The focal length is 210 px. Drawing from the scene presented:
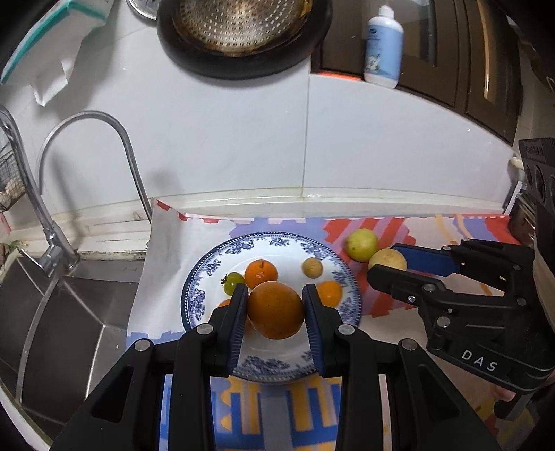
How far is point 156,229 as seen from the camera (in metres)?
0.250

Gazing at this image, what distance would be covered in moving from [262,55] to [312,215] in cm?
26.5

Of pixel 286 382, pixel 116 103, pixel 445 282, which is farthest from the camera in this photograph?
pixel 445 282

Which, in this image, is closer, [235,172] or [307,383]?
[307,383]

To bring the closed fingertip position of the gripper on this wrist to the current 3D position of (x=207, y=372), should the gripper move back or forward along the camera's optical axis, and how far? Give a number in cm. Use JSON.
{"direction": "back", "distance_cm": 6.9}

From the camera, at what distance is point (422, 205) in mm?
366

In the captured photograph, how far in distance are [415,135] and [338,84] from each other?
169mm

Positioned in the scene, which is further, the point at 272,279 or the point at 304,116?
the point at 304,116

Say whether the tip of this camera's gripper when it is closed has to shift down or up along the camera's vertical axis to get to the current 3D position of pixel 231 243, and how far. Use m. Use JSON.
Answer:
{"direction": "up", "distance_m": 0.024}

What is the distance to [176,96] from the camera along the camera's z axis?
0.231 meters

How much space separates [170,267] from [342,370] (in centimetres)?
27.4

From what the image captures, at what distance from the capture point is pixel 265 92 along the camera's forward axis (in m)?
0.244

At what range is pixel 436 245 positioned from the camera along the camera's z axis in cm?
32.6

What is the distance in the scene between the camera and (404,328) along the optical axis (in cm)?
21.3

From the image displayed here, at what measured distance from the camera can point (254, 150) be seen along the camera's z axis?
0.300 m

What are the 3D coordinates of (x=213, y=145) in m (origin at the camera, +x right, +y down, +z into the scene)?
(-0.091, -0.135, 0.288)

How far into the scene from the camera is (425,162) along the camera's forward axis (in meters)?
0.318

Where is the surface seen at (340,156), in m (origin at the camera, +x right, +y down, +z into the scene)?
(0.104, -0.127, 0.313)

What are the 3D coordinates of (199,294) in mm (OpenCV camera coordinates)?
(-93, 72, 246)

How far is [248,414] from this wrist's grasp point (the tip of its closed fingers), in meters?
0.137

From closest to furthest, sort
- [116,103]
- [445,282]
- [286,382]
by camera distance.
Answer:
[286,382] → [116,103] → [445,282]

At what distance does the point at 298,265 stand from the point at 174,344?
0.767ft

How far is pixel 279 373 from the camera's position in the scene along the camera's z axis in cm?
17.3

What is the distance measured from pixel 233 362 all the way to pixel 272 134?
0.292m

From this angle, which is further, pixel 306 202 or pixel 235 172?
pixel 306 202

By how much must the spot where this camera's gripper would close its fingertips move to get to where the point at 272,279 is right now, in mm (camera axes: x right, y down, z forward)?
(-3, 17, 118)

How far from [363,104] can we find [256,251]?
27.8 centimetres
